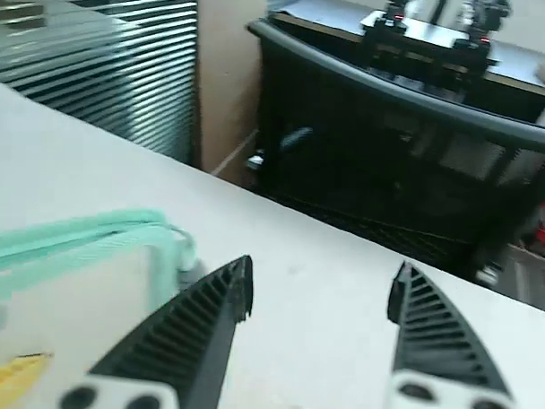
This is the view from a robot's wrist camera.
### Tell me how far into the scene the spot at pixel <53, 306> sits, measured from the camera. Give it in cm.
That's 37.6 centimeters.

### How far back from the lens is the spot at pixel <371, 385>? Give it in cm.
Roughly 36.9 centimeters from the viewpoint.

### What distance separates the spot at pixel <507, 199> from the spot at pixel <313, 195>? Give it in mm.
About 302 millimeters, straight-line.

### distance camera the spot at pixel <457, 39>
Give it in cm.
Roughly 111.5 centimeters from the viewpoint.

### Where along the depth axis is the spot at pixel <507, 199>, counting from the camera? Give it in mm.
Depth: 554 millimeters.

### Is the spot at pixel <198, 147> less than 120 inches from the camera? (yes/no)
Yes

